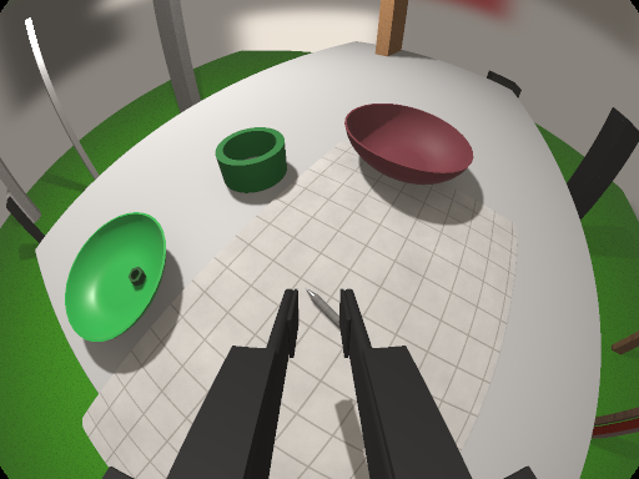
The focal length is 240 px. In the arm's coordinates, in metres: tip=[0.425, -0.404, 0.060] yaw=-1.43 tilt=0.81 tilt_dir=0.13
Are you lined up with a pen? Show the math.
Pen: pixel (323, 307)
Spot straight below the gripper: (318, 337)
Gap right in the picture ≈ 0.005 m
Gap up in the picture ≈ 0.028 m
Picture right, in the arm's axes = (cos(yaw), sin(yaw)) = (cos(-1.43), sin(-1.43)) = (0.140, -0.990)
Picture up, in the arm's axes = (-sin(yaw), cos(yaw)) = (0.990, 0.140)
Move = gap right · picture right + gap up · picture up = 0.005 · (0.140, -0.990) + 0.028 · (0.990, 0.140) = (0.028, -0.001) m
Target = tip + move = (0.425, -0.404) + (0.028, -0.001) = (0.453, -0.405) m
Distance to move = √(0.028² + (-0.001)²) = 0.028 m
Lined up (within 0.02 m)? 0.028 ≥ 0.02, so no
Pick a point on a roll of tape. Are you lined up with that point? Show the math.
Roll of tape: pixel (252, 170)
Spot straight below the gripper: (318, 337)
Gap right in the picture ≈ -0.083 m
Gap up in the picture ≈ 0.190 m
Picture right, in the arm's axes = (cos(yaw), sin(yaw)) = (cos(-1.43), sin(-1.43)) = (0.140, -0.990)
Picture up, in the arm's axes = (-sin(yaw), cos(yaw)) = (0.990, 0.140)
Move = gap right · picture right + gap up · picture up = -0.083 · (0.140, -0.990) + 0.190 · (0.990, 0.140) = (0.176, 0.109) m
Target = tip + move = (0.425, -0.404) + (0.176, 0.109) = (0.601, -0.295) m
Distance to move = √(0.176² + 0.109²) = 0.207 m
Lined up (within 0.02 m)? 0.207 ≥ 0.02, so no
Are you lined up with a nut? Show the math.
Nut: pixel (135, 273)
Spot straight below the gripper: (318, 337)
Gap right in the picture ≈ -0.218 m
Gap up in the picture ≈ 0.052 m
Picture right, in the arm's axes = (cos(yaw), sin(yaw)) = (cos(-1.43), sin(-1.43)) = (0.140, -0.990)
Picture up, in the arm's axes = (-sin(yaw), cos(yaw)) = (0.990, 0.140)
Move = gap right · picture right + gap up · picture up = -0.218 · (0.140, -0.990) + 0.052 · (0.990, 0.140) = (0.021, 0.223) m
Target = tip + move = (0.425, -0.404) + (0.021, 0.223) = (0.446, -0.181) m
Distance to move = √(0.021² + 0.223²) = 0.224 m
Lined up (within 0.02 m)? 0.224 ≥ 0.02, so no
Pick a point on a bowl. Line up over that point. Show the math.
Bowl: pixel (106, 277)
Spot straight below the gripper: (318, 337)
Gap right in the picture ≈ -0.276 m
Gap up in the picture ≈ 0.044 m
Picture right, in the arm's axes = (cos(yaw), sin(yaw)) = (cos(-1.43), sin(-1.43)) = (0.140, -0.990)
Picture up, in the arm's axes = (-sin(yaw), cos(yaw)) = (0.990, 0.140)
Move = gap right · picture right + gap up · picture up = -0.276 · (0.140, -0.990) + 0.044 · (0.990, 0.140) = (0.005, 0.279) m
Target = tip + move = (0.425, -0.404) + (0.005, 0.279) = (0.430, -0.125) m
Distance to move = √(0.005² + 0.279²) = 0.279 m
Lined up to begin with (within 0.02 m)? 0.279 ≥ 0.02, so no
